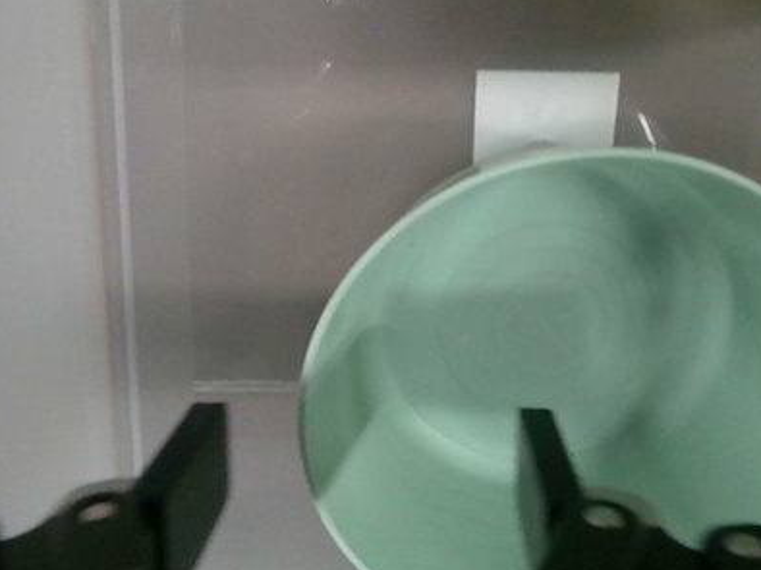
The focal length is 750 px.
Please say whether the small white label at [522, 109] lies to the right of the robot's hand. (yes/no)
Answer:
yes
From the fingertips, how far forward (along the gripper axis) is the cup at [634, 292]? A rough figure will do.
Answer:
approximately 0.04m
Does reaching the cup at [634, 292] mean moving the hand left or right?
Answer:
right
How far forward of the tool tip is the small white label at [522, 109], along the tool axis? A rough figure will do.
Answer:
approximately 0.03m
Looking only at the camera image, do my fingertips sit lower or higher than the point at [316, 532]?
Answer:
higher
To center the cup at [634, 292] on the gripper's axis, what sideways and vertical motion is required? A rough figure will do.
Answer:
right: 0.07m; up: 0.03m
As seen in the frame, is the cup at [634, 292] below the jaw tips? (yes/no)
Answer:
no
